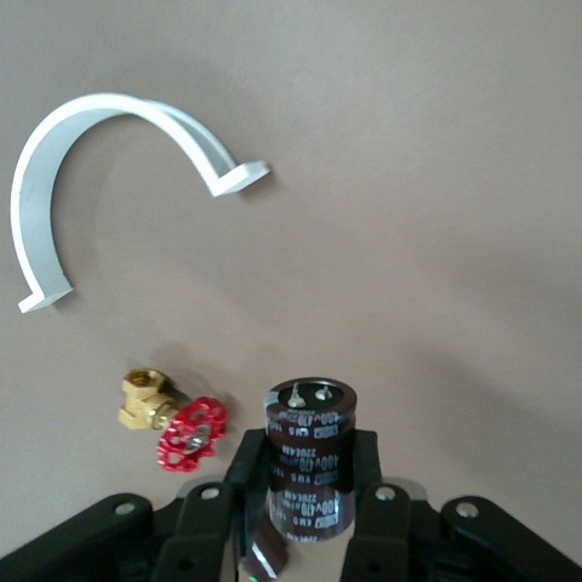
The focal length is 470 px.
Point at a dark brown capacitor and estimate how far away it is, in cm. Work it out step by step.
Position in the image: (307, 466)
Edges: (311, 377), (311, 541)
Span in pixels = 541 - 377 = 164 px
Physical span ≈ 5.3 cm
Depth = focal length · physical span / span in pixels = 470 · 5.3 / 164 = 15.2 cm
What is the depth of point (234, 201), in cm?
28.1
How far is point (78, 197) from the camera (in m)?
0.31
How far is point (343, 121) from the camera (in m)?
0.25
